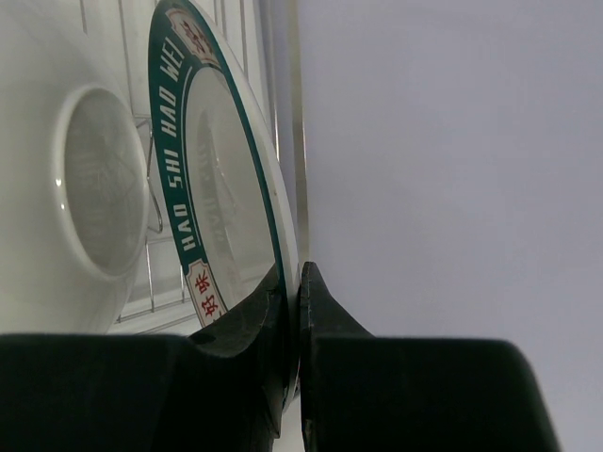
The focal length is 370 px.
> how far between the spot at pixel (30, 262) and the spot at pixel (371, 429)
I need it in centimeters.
Looks like 17.2 centimeters.
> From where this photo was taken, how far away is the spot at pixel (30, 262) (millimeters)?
Roughly 152 millimeters from the viewpoint.
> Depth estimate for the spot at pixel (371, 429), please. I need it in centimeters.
The spot at pixel (371, 429) sits about 2.9 centimeters away.
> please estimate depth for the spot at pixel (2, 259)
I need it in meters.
Roughly 0.144 meters.
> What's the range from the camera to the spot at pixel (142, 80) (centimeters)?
Depth: 32.8 centimeters.
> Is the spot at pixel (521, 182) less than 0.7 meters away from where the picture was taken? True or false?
True
